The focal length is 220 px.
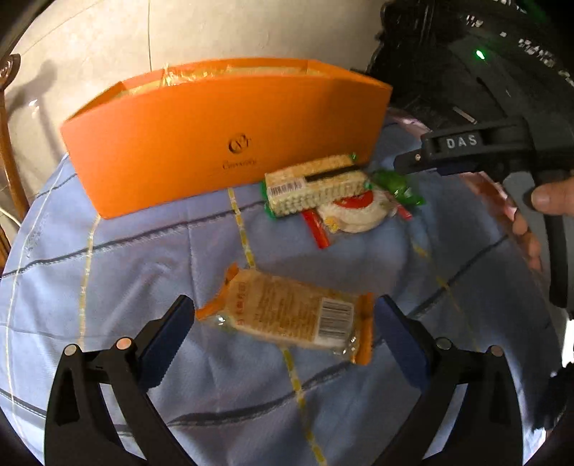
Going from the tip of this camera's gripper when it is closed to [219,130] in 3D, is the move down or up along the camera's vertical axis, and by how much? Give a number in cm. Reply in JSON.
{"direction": "up", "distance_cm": 12.5}

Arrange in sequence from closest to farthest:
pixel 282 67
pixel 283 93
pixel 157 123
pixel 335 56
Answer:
1. pixel 157 123
2. pixel 283 93
3. pixel 282 67
4. pixel 335 56

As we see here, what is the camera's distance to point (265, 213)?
0.711 feet

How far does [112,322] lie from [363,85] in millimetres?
325

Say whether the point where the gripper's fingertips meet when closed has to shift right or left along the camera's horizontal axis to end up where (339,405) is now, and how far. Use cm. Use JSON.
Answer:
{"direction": "right", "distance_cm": 3.9}

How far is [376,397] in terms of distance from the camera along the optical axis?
0.12 meters

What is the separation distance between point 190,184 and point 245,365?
0.552ft

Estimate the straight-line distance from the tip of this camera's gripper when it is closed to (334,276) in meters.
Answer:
0.07

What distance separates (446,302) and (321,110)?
0.23 m

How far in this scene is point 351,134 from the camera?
22.8cm

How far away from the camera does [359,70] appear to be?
39.7 centimetres

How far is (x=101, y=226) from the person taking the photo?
184 mm

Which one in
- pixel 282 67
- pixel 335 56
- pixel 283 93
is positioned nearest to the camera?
pixel 283 93

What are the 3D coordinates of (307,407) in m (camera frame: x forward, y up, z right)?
(0.114, -0.114, 0.016)

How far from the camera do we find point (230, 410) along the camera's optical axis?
0.11m

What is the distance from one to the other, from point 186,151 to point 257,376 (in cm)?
18.6

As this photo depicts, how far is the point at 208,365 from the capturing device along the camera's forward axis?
4.98 inches

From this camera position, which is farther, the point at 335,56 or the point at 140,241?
the point at 335,56

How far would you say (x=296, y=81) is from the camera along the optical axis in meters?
0.16

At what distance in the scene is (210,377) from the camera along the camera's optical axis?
4.76 inches

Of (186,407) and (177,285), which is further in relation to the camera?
(177,285)

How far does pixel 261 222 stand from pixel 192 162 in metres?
0.09

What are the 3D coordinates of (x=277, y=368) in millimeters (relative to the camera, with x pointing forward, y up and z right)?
(131, -90, -4)

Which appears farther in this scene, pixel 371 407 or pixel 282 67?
pixel 282 67

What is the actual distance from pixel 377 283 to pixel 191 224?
0.18 meters

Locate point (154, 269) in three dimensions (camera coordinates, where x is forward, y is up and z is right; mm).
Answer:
(166, -29, -111)

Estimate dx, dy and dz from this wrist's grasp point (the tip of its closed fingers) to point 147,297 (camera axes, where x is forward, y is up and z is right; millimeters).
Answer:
(20, -15, -110)
